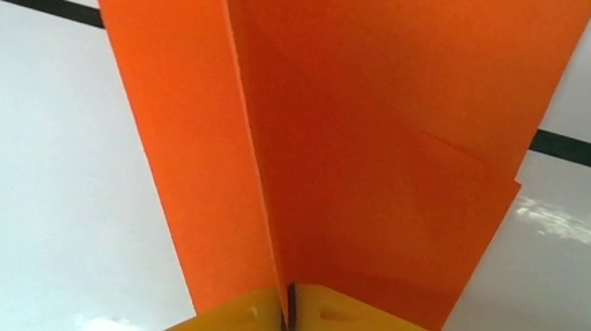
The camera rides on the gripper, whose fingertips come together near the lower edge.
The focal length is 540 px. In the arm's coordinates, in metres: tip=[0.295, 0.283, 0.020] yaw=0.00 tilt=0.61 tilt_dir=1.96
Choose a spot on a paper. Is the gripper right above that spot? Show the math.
Paper: pixel (387, 34)
Where the gripper would land: (302, 304)
Offset right in the image ≈ 0.019 m
Offset up in the image ≈ 0.050 m
Image right, in the arm's axes = (cos(yaw), sin(yaw)) = (cos(0.00), sin(0.00)) = (1.000, 0.000)
Image up, in the arm's axes = (-sin(yaw), cos(yaw)) = (0.000, 1.000)
Move = offset right · image right + offset up · image up = 0.019 · (1.000, 0.000) + 0.050 · (0.000, 1.000) = (0.019, 0.050) m
Goal = tip + move = (0.295, 0.283) + (0.019, 0.050) = (0.314, 0.333) m
Distance to move = √(0.019² + 0.050²) = 0.053 m
Lined up (within 0.02 m)? 0.053 ≥ 0.02, so no
